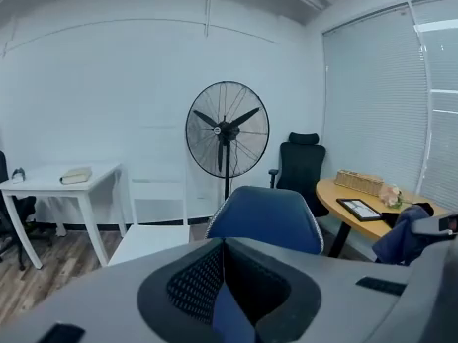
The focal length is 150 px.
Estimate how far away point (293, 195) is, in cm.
54.6
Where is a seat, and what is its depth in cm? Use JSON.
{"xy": [303, 155], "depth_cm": 154.2}
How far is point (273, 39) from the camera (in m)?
1.348
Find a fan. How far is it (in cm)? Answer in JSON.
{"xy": [229, 122], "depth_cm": 113.8}
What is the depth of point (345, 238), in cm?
79.6
